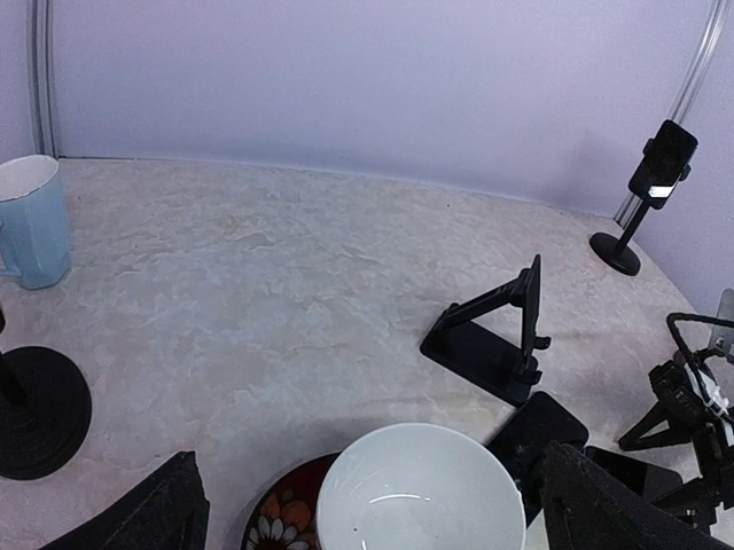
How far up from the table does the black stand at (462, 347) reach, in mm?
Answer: The black stand at (462, 347) stands 108 millimetres high.
